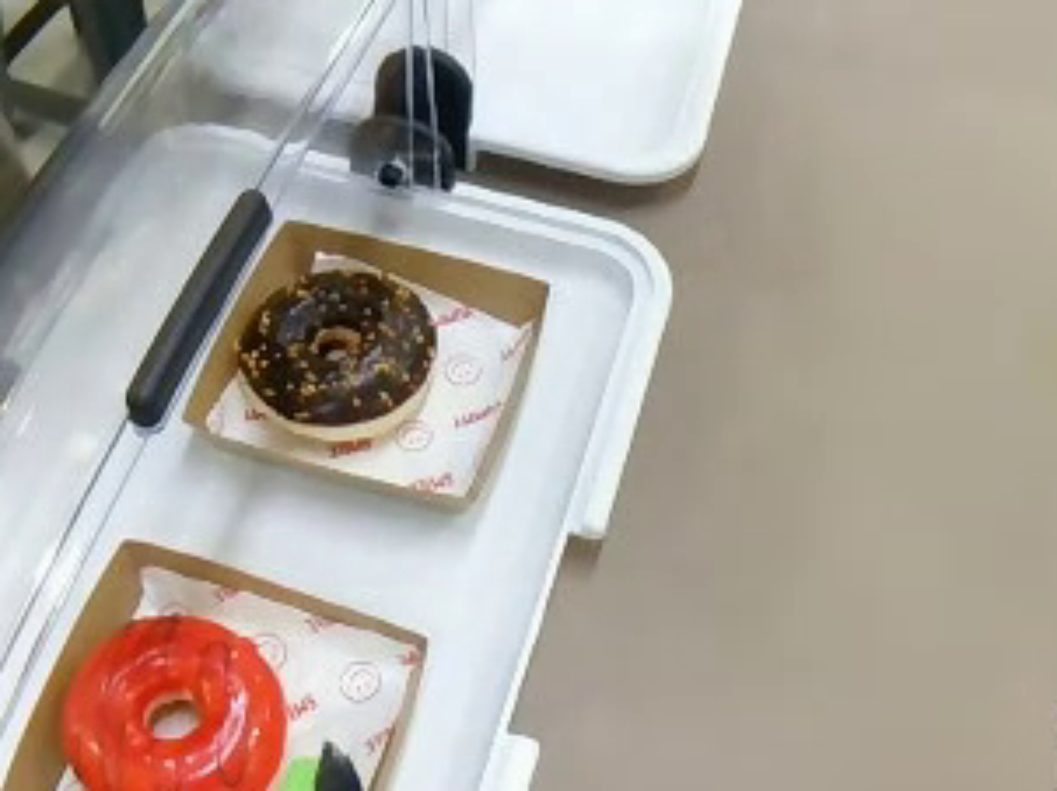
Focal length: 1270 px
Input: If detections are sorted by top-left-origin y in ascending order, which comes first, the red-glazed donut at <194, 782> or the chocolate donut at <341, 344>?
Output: the chocolate donut
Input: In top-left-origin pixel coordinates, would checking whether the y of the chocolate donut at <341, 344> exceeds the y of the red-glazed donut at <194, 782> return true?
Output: no
